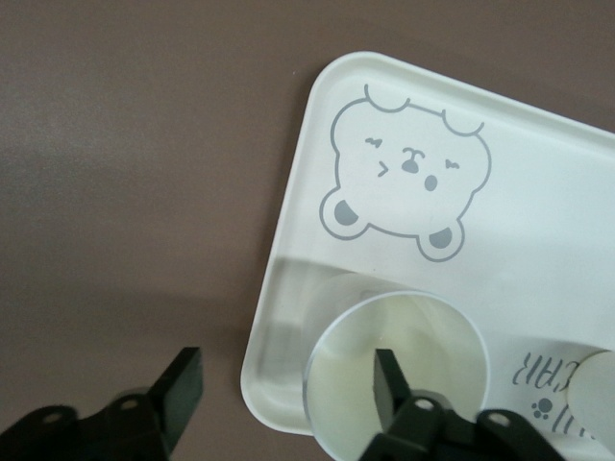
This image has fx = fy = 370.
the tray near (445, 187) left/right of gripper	right
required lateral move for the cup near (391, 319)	right
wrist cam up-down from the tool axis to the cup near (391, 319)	up: 7 mm
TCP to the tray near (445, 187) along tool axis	69 mm
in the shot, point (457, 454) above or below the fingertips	below
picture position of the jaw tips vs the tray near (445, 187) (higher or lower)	lower
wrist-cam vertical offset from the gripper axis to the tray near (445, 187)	up: 85 mm
